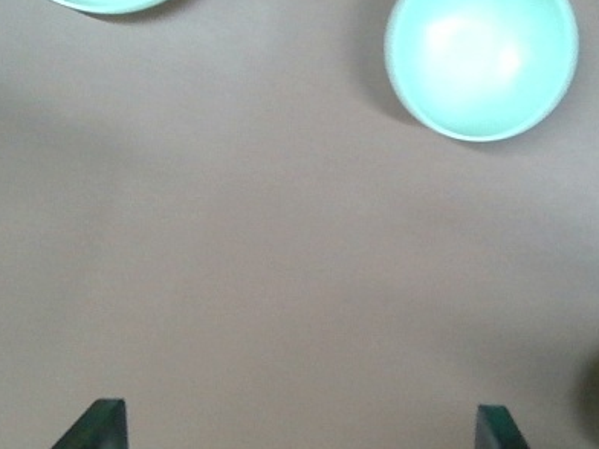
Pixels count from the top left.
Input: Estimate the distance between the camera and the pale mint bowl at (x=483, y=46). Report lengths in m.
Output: 0.460
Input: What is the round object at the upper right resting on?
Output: A plain grayish surface
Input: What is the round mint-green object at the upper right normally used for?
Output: It is a bowl, normally used for holding food.
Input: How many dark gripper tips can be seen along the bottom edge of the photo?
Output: Two
